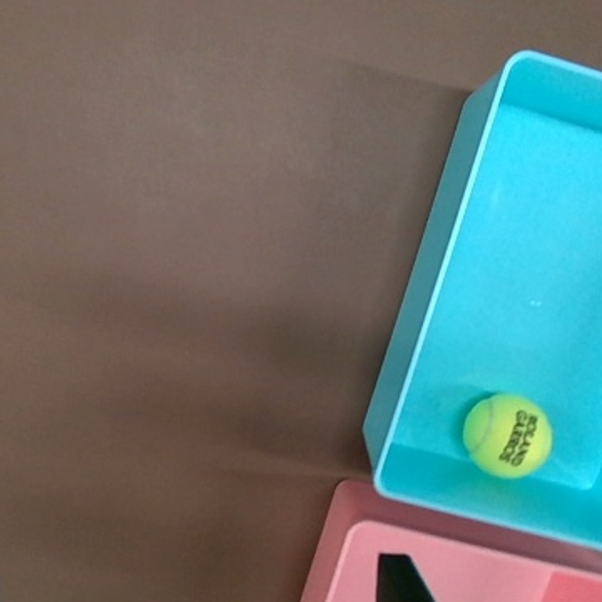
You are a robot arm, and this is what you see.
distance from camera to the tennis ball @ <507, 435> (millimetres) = 528
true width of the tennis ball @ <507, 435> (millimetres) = 68
